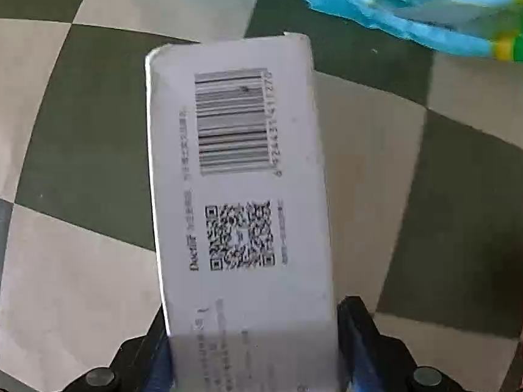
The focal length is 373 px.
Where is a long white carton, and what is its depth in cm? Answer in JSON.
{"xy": [242, 184], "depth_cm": 10.0}
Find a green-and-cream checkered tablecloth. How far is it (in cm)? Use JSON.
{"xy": [13, 134], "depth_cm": 15.4}
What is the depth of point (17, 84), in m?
0.15
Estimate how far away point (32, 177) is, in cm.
15.4
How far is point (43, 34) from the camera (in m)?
0.15
